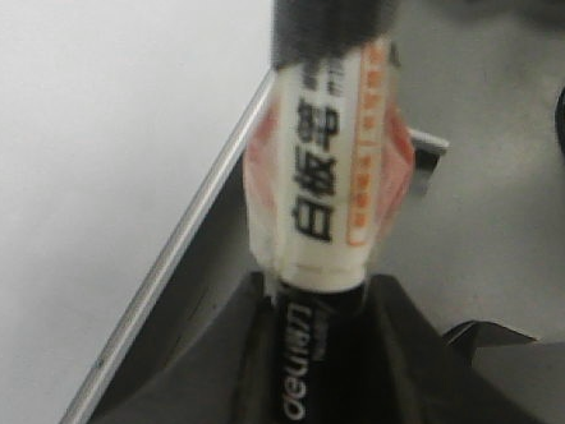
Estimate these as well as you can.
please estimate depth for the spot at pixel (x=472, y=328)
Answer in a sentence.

The spot at pixel (x=472, y=328) is at a depth of 101.6 cm.

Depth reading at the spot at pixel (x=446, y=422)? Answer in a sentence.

Judging by eye, the spot at pixel (x=446, y=422) is 6.9 cm from the camera.

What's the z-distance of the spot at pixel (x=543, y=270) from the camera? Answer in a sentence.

From where the picture was taken, the spot at pixel (x=543, y=270) is about 119.2 cm away.

